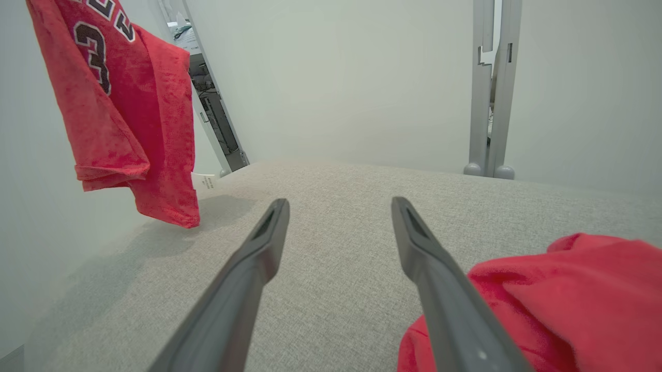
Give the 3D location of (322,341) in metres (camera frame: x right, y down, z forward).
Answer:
(-0.006, 0.112, 0.183)

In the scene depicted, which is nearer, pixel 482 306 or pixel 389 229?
pixel 482 306

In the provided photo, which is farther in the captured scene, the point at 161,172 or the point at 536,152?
the point at 536,152

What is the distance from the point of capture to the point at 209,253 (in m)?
0.307

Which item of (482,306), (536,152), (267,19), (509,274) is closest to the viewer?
(482,306)

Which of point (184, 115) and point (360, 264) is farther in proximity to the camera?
point (184, 115)

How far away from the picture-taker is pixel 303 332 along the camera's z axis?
192 millimetres

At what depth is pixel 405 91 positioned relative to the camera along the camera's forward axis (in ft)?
2.073

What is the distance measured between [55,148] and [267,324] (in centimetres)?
80.4

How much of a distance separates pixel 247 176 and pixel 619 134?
2.273ft

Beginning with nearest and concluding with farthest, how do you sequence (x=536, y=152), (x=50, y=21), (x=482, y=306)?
(x=482, y=306), (x=50, y=21), (x=536, y=152)

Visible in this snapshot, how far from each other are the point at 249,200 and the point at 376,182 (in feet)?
0.662

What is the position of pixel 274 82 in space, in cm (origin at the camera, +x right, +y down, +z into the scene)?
(-19.7, -35.6, 88.2)

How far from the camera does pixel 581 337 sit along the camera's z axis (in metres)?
0.068

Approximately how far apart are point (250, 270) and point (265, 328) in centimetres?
15.8

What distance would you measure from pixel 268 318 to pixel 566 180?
63.2 cm

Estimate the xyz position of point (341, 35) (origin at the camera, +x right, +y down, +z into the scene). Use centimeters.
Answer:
(2.7, -39.1, 66.2)

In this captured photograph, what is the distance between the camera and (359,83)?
69.6 centimetres

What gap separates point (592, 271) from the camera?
8.7 centimetres

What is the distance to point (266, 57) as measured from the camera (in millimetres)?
846

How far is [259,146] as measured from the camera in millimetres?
1112

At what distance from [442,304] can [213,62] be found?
1204 millimetres

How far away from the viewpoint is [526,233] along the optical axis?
225 millimetres
